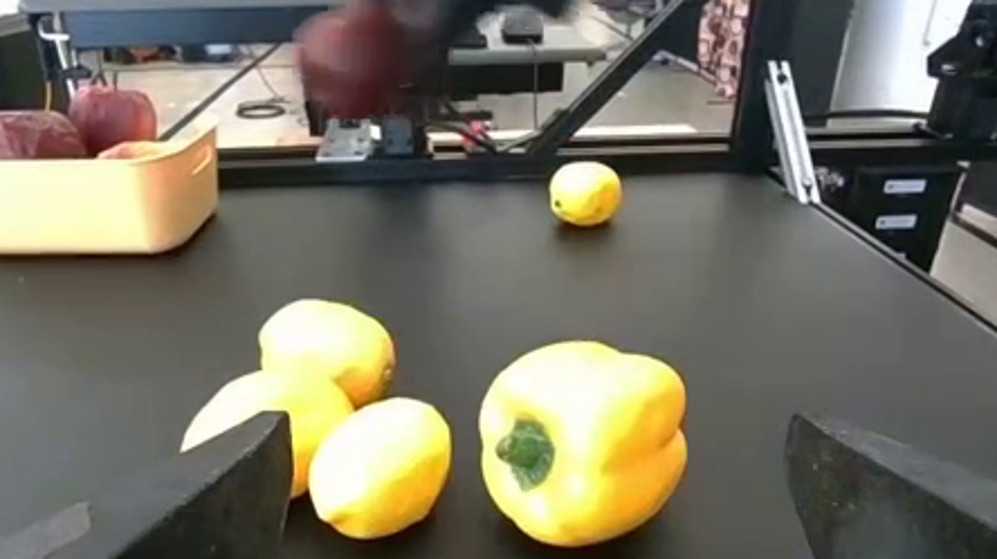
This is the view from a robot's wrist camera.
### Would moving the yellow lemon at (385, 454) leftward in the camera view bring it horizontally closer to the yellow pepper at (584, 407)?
no

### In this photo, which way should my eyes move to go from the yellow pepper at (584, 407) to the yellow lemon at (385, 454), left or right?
left

